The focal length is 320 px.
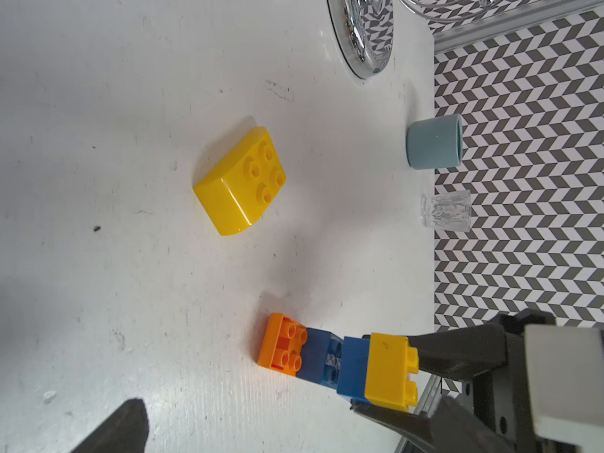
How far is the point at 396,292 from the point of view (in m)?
0.491

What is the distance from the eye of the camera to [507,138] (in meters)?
0.720

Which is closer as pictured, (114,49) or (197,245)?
(114,49)

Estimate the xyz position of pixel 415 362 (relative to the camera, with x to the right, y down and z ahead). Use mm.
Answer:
(60, 68, 179)

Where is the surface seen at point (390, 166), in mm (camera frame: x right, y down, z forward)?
(123, -80, 467)

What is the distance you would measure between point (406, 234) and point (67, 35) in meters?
0.503

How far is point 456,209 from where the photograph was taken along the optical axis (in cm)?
61.2

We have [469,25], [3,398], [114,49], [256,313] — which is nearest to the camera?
[3,398]

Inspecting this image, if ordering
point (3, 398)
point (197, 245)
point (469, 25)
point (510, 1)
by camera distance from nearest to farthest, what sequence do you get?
point (3, 398) → point (197, 245) → point (510, 1) → point (469, 25)

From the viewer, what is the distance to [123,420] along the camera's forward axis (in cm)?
7.9

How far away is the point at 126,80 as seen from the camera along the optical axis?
0.132m

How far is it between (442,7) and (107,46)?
2.375 feet

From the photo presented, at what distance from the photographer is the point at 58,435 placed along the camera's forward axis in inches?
4.33

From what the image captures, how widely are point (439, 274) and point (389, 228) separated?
397 mm

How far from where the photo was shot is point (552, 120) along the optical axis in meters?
0.683

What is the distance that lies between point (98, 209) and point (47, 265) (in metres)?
0.027

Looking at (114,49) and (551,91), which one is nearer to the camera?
(114,49)

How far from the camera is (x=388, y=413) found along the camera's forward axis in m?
0.196

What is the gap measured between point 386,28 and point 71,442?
1.402ft

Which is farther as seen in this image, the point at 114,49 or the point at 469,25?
the point at 469,25

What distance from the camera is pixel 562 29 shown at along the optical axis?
0.670m

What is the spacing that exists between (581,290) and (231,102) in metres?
0.763

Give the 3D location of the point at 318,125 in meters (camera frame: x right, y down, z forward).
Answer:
(0.014, -0.084, 0.287)
